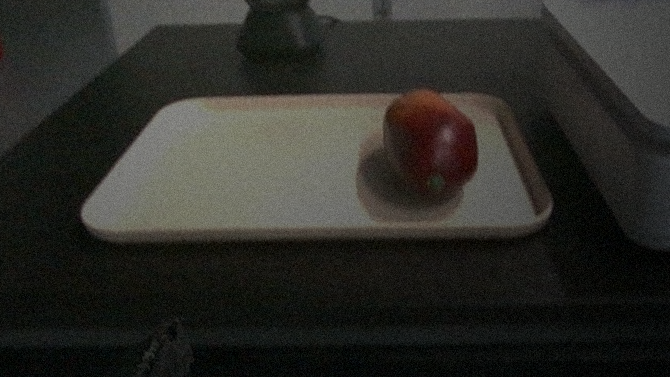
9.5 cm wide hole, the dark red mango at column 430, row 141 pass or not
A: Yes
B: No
A
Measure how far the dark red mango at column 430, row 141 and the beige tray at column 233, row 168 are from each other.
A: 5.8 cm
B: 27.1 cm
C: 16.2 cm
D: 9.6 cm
C
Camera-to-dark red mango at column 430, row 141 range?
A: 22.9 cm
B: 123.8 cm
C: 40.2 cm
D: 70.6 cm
C
